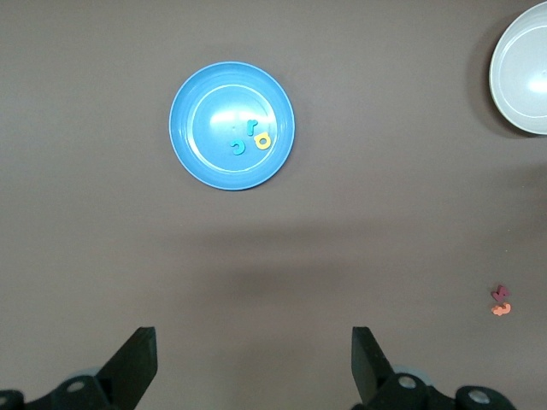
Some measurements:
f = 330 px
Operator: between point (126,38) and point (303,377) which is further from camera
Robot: point (303,377)
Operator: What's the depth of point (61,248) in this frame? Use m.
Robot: 0.572
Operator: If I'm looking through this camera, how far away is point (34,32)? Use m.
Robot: 0.515
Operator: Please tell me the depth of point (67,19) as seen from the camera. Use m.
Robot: 0.511
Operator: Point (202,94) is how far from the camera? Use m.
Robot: 0.520
